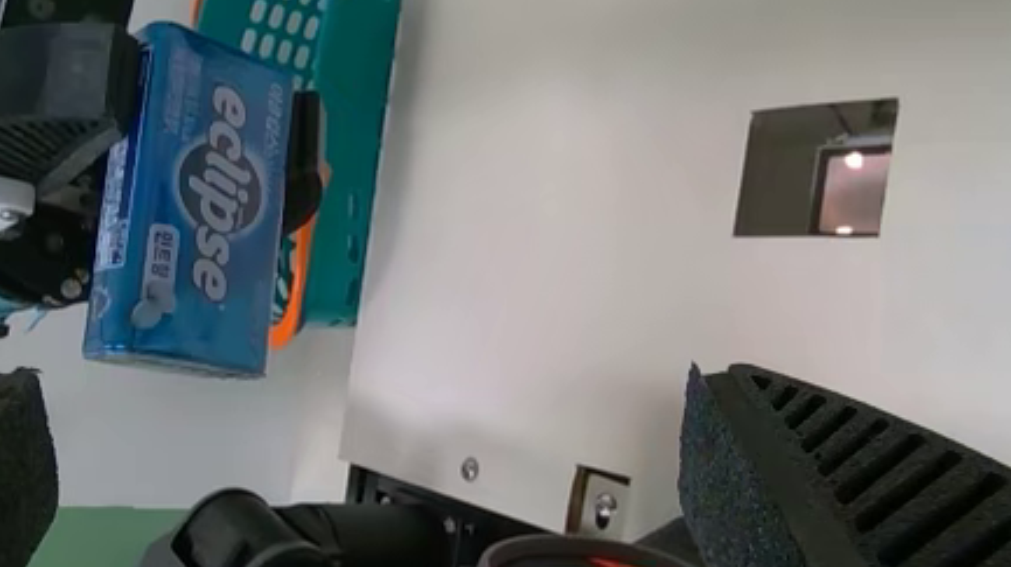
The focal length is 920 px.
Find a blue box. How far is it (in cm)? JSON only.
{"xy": [194, 178], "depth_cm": 20.8}
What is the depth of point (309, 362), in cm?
100.5
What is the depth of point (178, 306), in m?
0.203
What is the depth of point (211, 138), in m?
0.212
